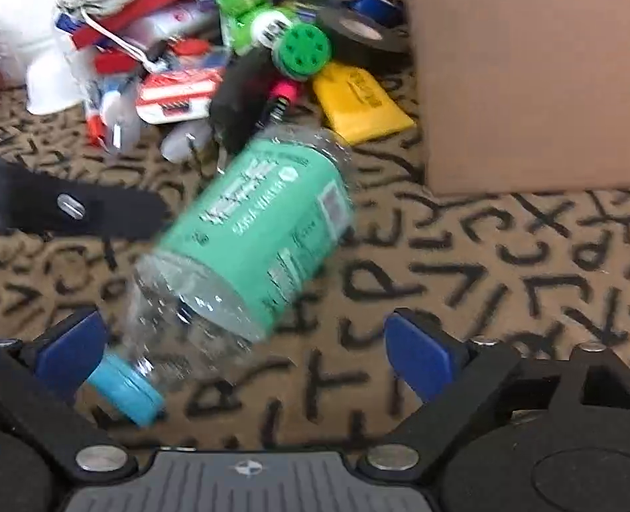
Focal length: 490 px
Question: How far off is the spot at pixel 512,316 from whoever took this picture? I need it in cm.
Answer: Around 20.9 centimeters.

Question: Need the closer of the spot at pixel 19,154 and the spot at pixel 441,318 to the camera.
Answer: The spot at pixel 441,318 is closest.

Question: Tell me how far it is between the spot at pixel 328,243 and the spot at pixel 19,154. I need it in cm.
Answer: That's roughly 34.2 centimeters.

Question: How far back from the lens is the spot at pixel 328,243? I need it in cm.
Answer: Maybe 23.1 centimeters.

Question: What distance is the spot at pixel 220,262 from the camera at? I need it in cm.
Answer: It's 19.3 centimeters away.

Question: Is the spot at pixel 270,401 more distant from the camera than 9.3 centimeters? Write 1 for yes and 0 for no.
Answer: 1

